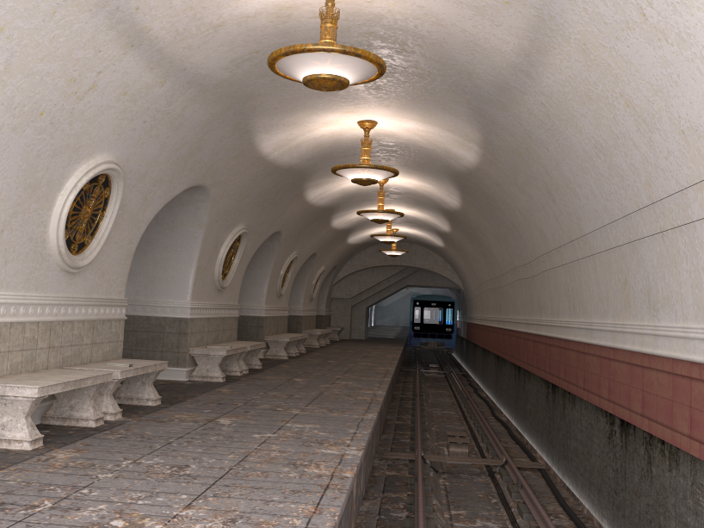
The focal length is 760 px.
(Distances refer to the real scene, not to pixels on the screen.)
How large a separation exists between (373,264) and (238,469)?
2483 centimetres

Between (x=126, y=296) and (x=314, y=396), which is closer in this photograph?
(x=314, y=396)

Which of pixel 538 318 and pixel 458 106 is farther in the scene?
pixel 538 318

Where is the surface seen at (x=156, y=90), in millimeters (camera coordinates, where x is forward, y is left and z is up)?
(7449, 1929, 1713)

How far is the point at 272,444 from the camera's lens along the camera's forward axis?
684 centimetres

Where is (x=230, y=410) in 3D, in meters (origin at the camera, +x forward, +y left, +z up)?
(8.86, 1.41, -1.69)

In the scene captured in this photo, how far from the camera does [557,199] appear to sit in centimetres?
915

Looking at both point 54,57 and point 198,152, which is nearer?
point 54,57

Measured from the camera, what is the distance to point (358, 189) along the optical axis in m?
17.1

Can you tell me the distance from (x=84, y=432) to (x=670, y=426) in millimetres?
5012

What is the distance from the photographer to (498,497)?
10.1 m

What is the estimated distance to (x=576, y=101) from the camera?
21.5ft

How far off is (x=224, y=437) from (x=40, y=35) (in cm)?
378

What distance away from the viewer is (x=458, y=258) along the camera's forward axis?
25334mm

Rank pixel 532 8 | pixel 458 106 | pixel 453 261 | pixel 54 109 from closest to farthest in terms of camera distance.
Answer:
1. pixel 532 8
2. pixel 54 109
3. pixel 458 106
4. pixel 453 261

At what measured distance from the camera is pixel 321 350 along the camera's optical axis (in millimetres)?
22668

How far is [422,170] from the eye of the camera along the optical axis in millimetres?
14316

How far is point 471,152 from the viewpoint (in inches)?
437

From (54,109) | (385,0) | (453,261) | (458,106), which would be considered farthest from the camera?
(453,261)

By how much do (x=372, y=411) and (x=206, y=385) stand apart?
3.13m

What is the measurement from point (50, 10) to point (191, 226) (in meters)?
6.51

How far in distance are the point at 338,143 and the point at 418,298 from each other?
23.4 metres

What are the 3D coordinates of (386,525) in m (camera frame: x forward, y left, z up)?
(8.13, -0.37, -2.76)
